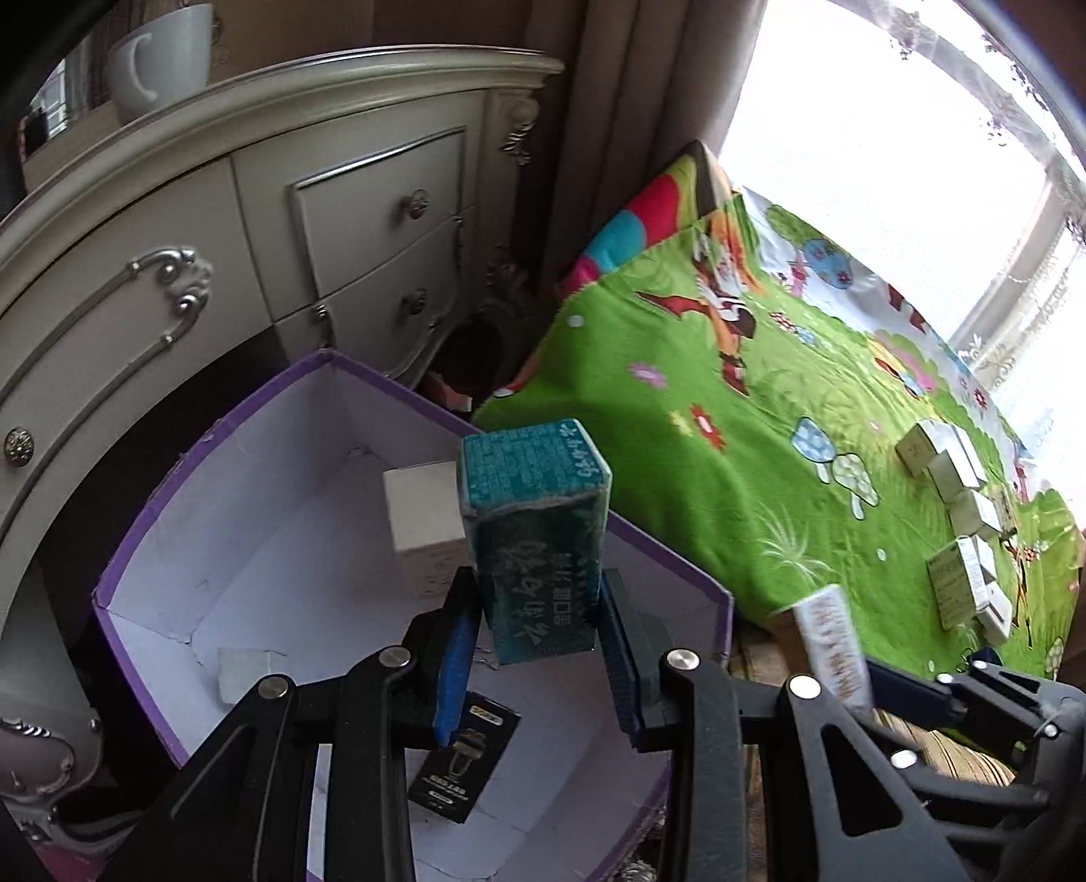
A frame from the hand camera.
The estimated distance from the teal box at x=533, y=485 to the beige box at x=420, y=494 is 0.154 m.
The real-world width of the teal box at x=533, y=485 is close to 0.029 m.
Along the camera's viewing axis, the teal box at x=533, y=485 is 0.083 m out.
